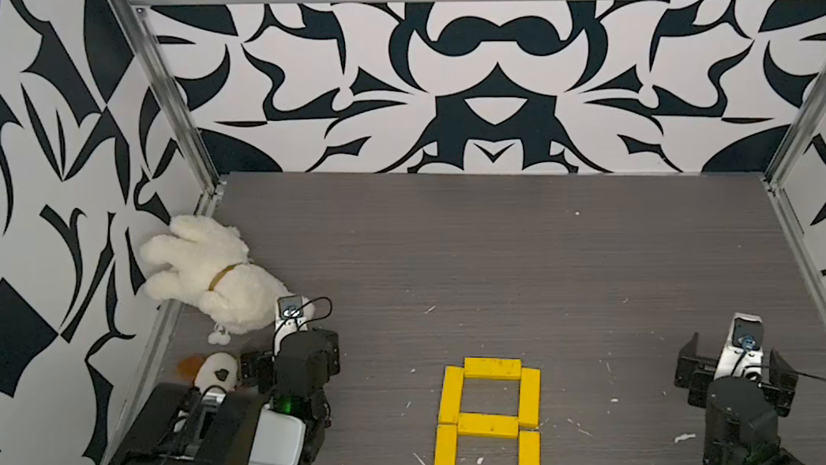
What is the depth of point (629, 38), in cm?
104.4
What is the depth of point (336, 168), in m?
1.250
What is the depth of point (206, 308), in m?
0.926
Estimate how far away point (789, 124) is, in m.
1.181
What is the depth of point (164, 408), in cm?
50.5
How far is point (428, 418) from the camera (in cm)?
90.8
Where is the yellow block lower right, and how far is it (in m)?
(529, 446), 0.877 m
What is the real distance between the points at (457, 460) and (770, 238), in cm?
76.5
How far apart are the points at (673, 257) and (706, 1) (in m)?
0.444
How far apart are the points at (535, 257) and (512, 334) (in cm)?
16.4
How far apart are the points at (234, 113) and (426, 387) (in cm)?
64.1
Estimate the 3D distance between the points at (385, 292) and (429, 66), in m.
0.412
